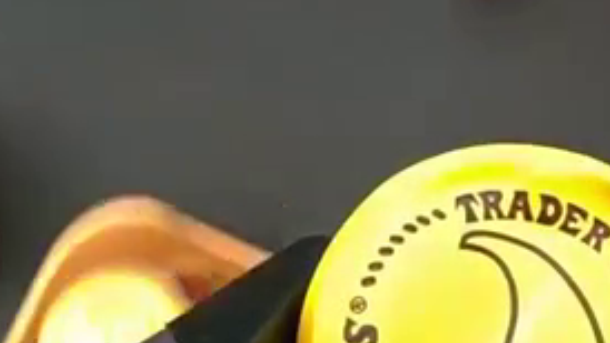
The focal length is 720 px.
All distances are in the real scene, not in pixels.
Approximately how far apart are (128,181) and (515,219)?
30.4 centimetres

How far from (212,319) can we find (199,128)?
290 millimetres

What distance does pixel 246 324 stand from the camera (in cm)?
7.8

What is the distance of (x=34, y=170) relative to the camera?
0.37 metres

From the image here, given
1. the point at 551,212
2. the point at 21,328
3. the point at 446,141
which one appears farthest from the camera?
the point at 446,141

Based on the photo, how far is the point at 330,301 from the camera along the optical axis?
81 millimetres

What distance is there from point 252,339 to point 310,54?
298 mm

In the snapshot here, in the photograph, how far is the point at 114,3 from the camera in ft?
1.24

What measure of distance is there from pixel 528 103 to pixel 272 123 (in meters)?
0.13

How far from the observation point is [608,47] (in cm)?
34.7

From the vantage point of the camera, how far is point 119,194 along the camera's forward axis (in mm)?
364

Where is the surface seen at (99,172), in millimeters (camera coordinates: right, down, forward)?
(-96, 0, 367)

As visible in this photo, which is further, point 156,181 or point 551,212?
point 156,181

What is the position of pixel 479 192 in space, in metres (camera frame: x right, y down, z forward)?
(0.020, 0.002, 0.082)

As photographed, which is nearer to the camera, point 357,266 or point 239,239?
point 357,266

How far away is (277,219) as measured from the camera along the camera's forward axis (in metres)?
0.35

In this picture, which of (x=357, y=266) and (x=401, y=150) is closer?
(x=357, y=266)

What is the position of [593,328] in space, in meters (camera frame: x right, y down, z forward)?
(0.031, 0.017, 0.073)

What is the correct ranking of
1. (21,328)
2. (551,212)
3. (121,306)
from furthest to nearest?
(21,328)
(121,306)
(551,212)

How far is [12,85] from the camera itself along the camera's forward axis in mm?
378

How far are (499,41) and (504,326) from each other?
301mm

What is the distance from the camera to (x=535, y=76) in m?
0.35
